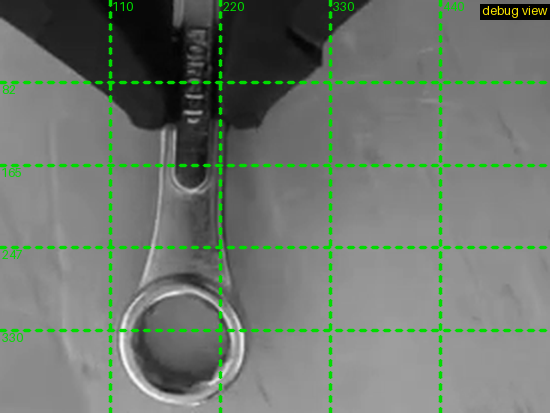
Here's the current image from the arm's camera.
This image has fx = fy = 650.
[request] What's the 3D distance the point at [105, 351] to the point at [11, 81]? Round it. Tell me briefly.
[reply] Somewhere around 5 centimeters.
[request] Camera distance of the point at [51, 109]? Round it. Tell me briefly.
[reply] 11 centimeters from the camera.
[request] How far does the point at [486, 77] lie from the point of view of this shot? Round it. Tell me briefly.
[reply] Roughly 11 centimeters.
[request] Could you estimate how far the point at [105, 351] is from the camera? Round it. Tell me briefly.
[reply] 10 centimeters.
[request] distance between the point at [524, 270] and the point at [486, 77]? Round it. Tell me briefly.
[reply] About 3 centimeters.
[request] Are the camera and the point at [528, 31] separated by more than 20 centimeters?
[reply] No.
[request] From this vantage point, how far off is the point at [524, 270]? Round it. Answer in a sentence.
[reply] Its depth is about 11 centimeters.
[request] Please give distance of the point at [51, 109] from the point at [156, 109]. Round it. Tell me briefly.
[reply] Around 2 centimeters.
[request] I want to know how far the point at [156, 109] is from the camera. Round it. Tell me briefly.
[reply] Estimated at 10 centimeters.
